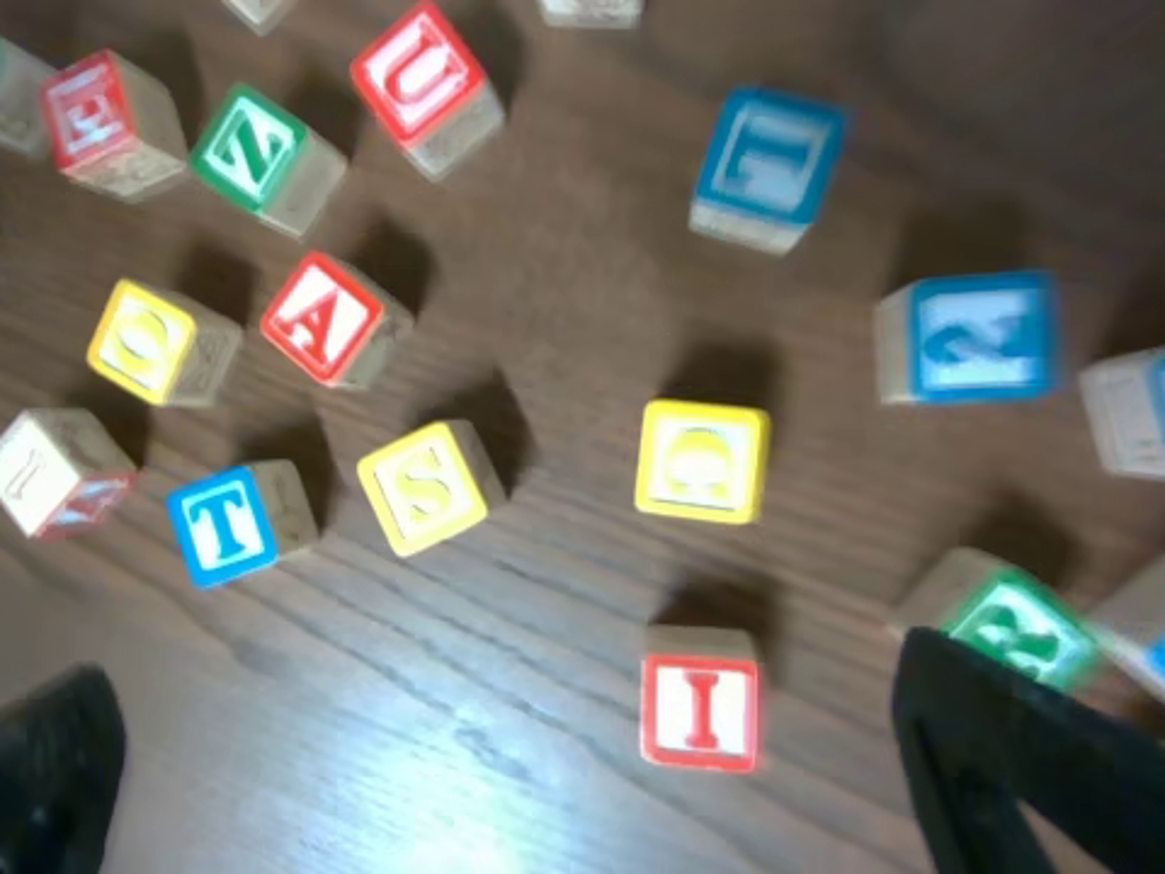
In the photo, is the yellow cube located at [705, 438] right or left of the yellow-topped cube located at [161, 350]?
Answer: right
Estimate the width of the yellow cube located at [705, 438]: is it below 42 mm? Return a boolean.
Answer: True
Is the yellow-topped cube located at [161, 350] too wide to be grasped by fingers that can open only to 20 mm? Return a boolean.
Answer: True
